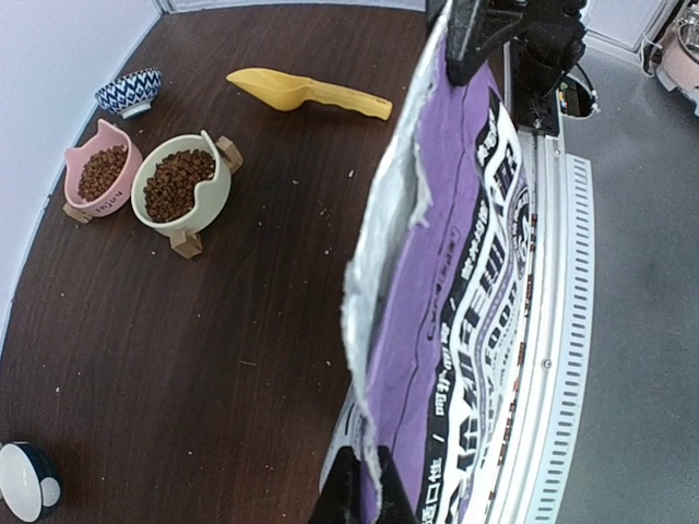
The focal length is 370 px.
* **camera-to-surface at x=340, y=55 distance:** 49.7cm.
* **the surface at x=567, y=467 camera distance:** 31.9cm.
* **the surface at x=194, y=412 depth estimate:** 36.5cm.
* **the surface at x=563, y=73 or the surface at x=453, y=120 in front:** The surface at x=453, y=120.
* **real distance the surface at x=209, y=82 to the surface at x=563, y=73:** 52.9cm.
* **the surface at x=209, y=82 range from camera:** 50.4cm.
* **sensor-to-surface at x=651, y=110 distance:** 44.0cm.
